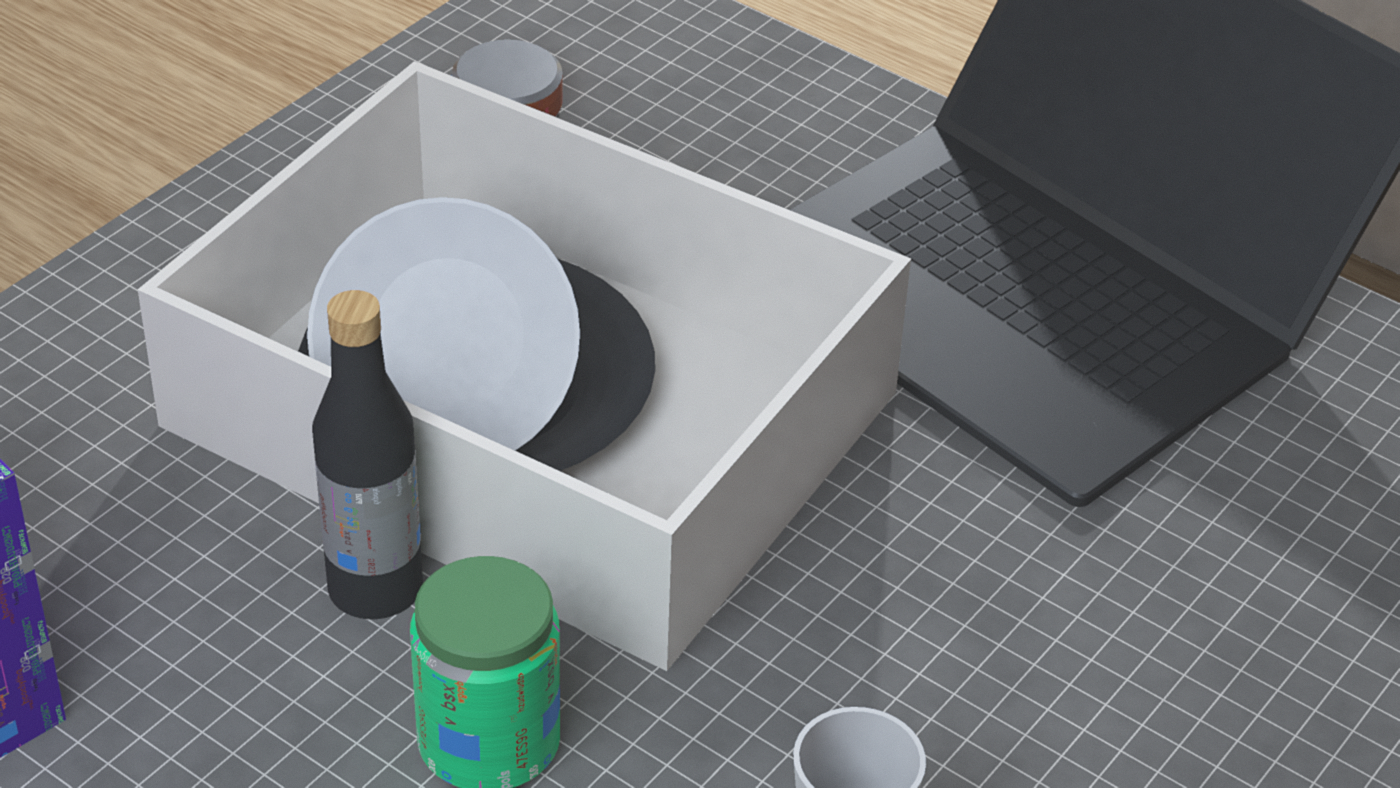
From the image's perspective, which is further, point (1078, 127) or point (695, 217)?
point (1078, 127)

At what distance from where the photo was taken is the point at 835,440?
1.688 m

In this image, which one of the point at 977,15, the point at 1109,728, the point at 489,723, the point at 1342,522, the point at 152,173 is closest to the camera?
the point at 489,723

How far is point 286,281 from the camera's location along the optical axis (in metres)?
1.773

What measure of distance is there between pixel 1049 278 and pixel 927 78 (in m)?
1.298

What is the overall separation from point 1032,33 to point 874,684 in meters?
0.590

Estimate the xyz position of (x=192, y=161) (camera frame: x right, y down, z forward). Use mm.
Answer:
(-581, -266, 2937)

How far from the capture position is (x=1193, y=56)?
6.059ft

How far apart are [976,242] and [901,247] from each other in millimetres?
56

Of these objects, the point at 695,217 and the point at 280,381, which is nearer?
the point at 280,381

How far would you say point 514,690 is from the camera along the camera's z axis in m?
1.438

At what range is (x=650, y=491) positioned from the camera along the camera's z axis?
1682 mm

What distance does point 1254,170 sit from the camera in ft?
5.957

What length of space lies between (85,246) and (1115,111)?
756 millimetres

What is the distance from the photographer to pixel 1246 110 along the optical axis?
5.975 feet

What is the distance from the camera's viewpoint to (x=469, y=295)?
1.684 meters

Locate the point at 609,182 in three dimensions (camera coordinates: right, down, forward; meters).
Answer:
(-0.063, -0.147, 1.781)
